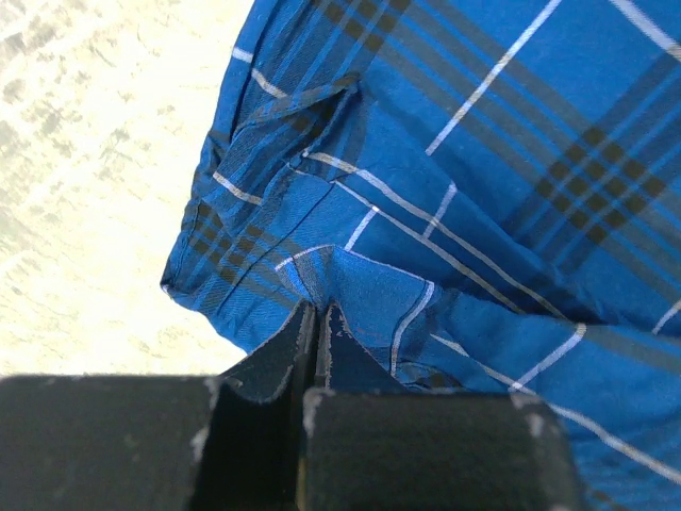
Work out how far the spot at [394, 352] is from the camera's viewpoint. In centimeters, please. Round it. 18 centimeters from the camera.
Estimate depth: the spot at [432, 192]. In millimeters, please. 173 millimeters or so.
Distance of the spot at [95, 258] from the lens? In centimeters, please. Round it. The camera is 24 centimeters from the spot at [95, 258].
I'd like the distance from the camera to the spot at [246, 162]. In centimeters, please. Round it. Approximately 17 centimeters.
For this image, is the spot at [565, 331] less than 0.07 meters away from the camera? nope
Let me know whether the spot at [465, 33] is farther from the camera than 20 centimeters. nope
